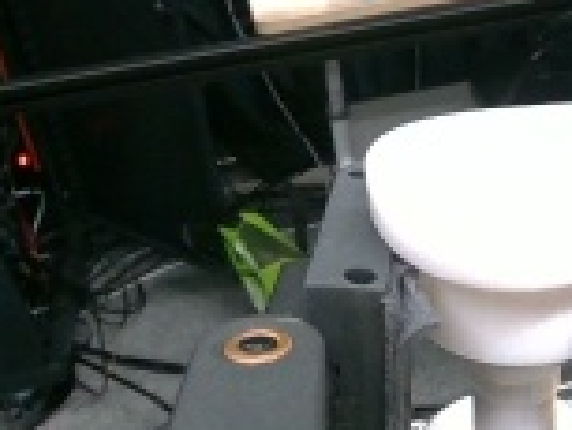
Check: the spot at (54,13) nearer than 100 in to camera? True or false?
True
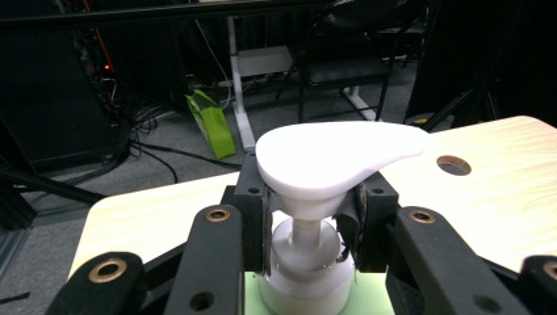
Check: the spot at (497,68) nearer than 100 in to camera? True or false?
True
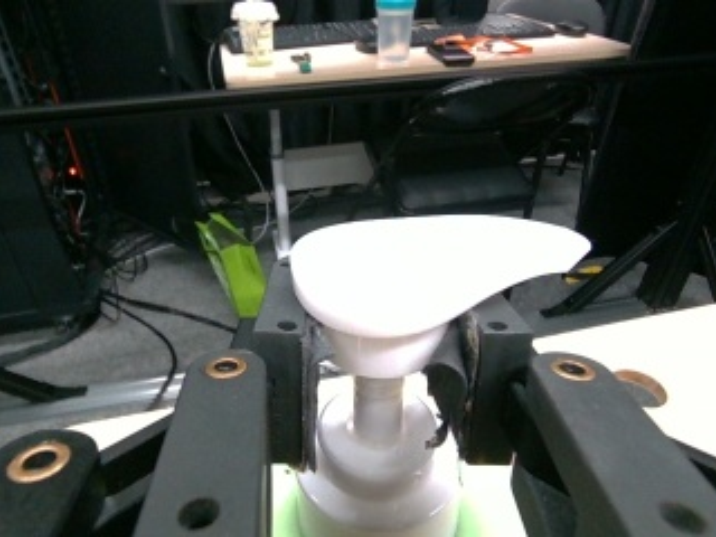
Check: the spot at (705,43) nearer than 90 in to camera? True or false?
True
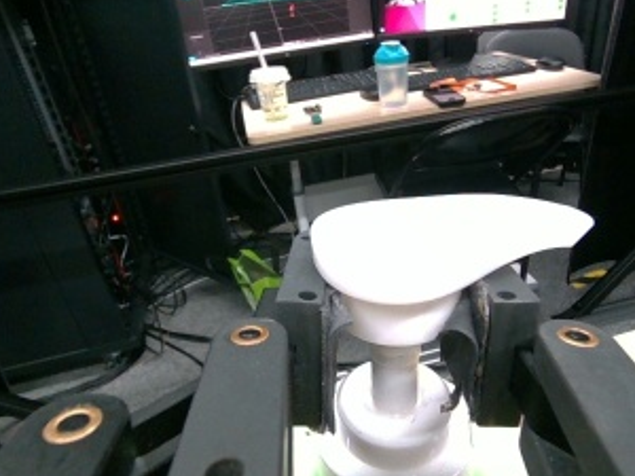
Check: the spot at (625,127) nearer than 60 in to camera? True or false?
True
